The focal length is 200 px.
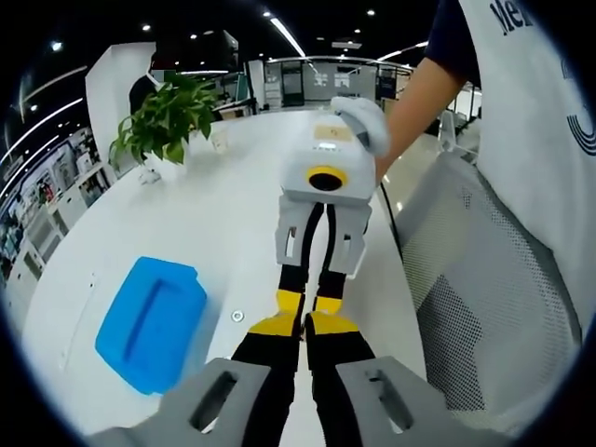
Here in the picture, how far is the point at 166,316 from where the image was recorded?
20.3cm

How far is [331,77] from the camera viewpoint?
15.499 feet

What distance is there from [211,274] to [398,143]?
1.032 feet

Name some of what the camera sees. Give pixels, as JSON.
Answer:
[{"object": "container", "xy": [120, 345]}]

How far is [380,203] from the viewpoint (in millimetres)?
378

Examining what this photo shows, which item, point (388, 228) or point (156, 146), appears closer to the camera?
point (388, 228)

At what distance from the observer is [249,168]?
0.552m

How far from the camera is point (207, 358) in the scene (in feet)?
0.553

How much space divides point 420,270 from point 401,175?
2263 millimetres

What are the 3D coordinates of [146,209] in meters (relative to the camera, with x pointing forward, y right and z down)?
(0.428, -0.434, -0.045)

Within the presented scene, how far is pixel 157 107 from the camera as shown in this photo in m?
0.388

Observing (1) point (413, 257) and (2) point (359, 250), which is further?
(1) point (413, 257)

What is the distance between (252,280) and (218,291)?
0.052 m

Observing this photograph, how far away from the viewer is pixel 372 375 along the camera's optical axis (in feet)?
0.159

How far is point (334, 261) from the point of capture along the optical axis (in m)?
0.158

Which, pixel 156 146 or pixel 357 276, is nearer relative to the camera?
pixel 357 276

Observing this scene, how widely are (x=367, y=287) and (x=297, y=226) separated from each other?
0.447 feet

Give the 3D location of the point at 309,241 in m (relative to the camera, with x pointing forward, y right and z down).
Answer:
(0.175, 0.008, 0.015)
